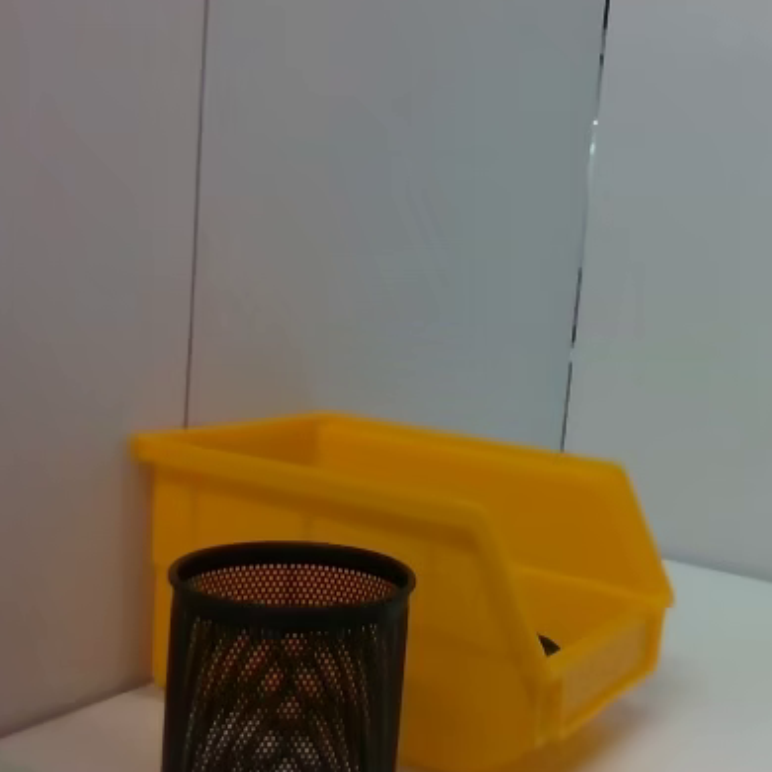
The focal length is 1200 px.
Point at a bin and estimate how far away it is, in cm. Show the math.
Position in the image: (406, 577)
Opposite edges: (165, 713), (398, 725)
Span in the image = sqrt((398 - 165)**2 + (725 - 713)**2) = 233 px
Actual span ~ 7.7 cm
Distance from the camera = focal length * actual span / span in the image = 1200 * 7.7 / 233 = 39.7 cm
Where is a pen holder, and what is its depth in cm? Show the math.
Position in the image: (288, 737)
Opposite edges: (164, 713), (398, 723)
Span in the image = sqrt((398 - 164)**2 + (723 - 713)**2) = 234 px
Actual span ~ 7.7 cm
Distance from the camera = focal length * actual span / span in the image = 1200 * 7.7 / 234 = 39.5 cm
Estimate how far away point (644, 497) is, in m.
0.93
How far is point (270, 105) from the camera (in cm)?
59.9
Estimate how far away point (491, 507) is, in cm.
61.6
